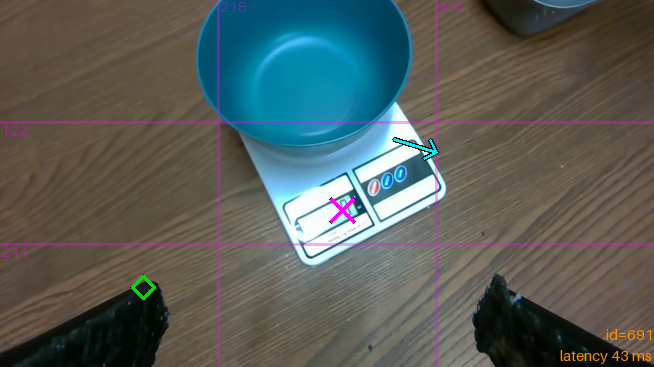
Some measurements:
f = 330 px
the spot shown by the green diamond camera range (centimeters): 8.7
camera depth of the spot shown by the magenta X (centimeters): 30.7
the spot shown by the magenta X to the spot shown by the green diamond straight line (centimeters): 22.8
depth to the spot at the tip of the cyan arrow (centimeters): 33.8
